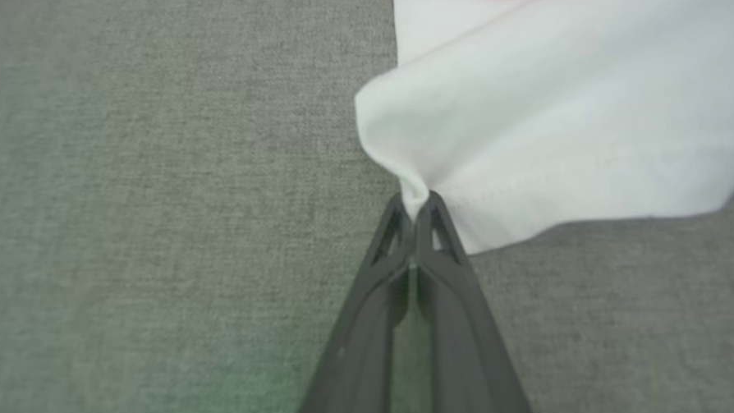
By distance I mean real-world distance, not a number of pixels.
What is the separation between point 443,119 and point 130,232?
0.086 metres

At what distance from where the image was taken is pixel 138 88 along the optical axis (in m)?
0.128

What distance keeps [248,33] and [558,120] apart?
0.101 meters

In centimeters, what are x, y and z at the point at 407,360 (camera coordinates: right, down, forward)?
(0.9, 3.5, 9.0)

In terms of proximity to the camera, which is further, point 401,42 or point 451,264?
point 401,42

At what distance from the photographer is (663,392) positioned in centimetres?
7.8

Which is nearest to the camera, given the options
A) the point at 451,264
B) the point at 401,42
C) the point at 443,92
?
the point at 451,264

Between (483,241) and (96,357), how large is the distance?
96 mm

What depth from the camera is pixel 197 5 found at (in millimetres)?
142

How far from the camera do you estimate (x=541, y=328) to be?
0.283 feet

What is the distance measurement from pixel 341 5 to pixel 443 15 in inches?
1.40

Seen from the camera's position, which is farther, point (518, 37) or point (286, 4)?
point (286, 4)

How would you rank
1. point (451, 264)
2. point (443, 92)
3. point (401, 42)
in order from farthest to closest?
point (401, 42) > point (443, 92) > point (451, 264)

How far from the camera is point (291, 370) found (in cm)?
9.2

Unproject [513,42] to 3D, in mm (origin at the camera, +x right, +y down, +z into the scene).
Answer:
(37, -41, 94)

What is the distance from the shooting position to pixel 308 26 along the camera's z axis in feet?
0.428

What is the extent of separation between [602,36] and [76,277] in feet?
0.479

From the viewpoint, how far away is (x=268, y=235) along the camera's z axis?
103 mm

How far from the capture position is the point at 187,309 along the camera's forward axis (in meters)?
0.099

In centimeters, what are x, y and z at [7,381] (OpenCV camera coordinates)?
(-8.5, 4.1, 9.9)

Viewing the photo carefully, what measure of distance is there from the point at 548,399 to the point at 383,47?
0.346 ft

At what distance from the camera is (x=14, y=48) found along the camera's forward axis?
14.7cm

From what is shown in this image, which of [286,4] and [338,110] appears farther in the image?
[286,4]
